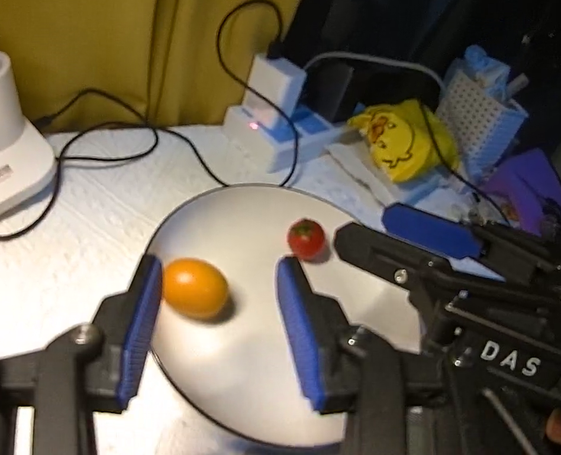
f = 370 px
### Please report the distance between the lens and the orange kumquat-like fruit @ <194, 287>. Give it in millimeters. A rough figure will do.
Roughly 172 millimeters.

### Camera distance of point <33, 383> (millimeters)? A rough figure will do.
Roughly 61 millimeters.

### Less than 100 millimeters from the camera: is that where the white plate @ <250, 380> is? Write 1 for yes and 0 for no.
0

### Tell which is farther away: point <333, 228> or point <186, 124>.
Point <186, 124>.

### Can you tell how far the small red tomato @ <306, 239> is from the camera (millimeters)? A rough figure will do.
Roughly 230 millimeters.

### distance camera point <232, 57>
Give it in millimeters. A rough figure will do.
Roughly 278 millimeters.

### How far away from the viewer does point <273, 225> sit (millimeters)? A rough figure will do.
Roughly 252 millimeters.

